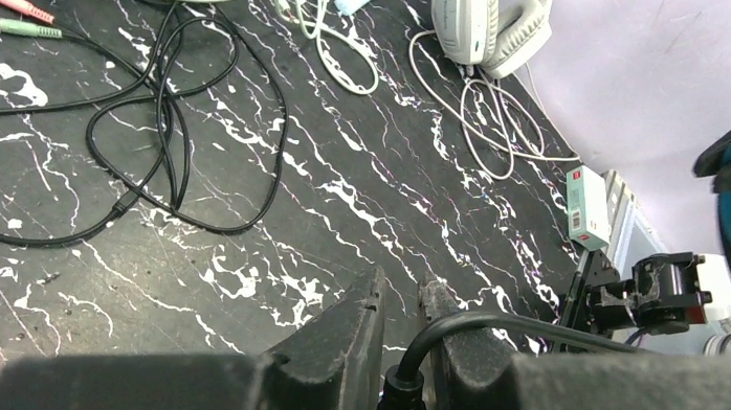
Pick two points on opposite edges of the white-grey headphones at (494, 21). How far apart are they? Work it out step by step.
Real size ~ 14.9 cm
Edges: (434, 21), (547, 21)
Apparent size = 547 - 434 = 113 px
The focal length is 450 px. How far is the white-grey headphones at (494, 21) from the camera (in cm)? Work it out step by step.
Distance from the camera = focal length * real size / apparent size = 450 * 14.9 / 113 = 59.3 cm
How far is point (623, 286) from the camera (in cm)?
57.4
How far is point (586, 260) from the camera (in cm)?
65.8
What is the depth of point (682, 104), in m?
0.67
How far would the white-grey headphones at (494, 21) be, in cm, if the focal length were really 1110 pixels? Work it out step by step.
Distance from the camera = focal length * real size / apparent size = 1110 * 14.9 / 113 = 146.4 cm
